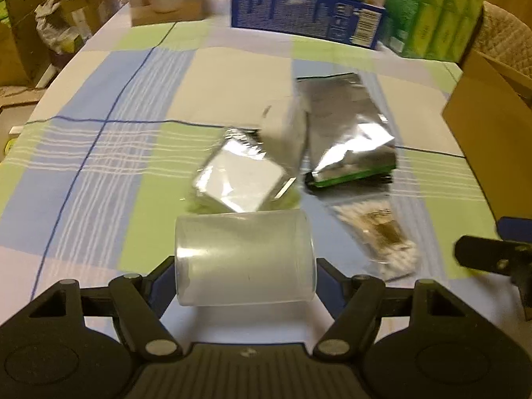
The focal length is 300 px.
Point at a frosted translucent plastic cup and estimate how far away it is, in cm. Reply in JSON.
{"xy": [246, 258], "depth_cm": 14.0}
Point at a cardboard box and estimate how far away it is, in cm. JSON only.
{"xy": [259, 6], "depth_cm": 43.7}
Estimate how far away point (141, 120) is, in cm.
31.2
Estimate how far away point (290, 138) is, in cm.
24.9
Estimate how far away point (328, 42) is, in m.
0.48
